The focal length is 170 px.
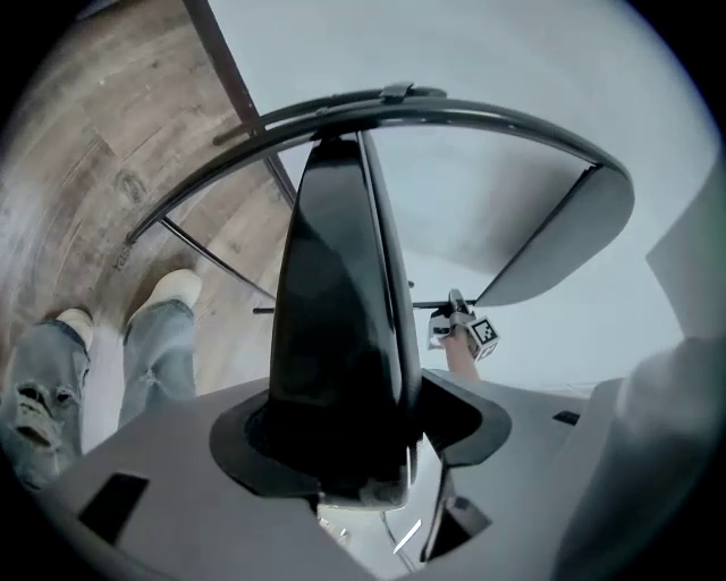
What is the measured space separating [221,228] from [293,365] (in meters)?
0.500

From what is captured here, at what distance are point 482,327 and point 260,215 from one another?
669 millimetres

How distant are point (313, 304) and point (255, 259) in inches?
21.48

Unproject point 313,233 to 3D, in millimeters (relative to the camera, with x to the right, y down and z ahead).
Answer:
(-30, -35, 102)

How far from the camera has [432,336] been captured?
0.359 metres

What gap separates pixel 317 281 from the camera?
93 millimetres

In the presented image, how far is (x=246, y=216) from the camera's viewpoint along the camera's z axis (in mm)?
425

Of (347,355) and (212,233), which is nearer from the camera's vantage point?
(347,355)

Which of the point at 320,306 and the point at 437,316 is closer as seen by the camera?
the point at 320,306

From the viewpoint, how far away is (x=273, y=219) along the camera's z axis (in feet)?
1.672

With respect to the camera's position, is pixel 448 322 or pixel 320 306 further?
pixel 448 322

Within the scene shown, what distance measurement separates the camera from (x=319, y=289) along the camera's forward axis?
9.2 centimetres

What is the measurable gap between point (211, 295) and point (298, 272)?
52.5 centimetres

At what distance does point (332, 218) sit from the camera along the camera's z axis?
0.104 metres

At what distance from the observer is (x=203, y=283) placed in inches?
15.05

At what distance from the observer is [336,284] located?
0.092 metres

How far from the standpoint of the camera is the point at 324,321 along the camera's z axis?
86 mm

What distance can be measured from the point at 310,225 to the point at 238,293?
0.547 m

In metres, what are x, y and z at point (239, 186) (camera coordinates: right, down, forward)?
(-0.334, -0.281, 0.366)

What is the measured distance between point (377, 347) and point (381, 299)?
0.025m

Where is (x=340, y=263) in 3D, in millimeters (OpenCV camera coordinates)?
(-12, -15, 96)
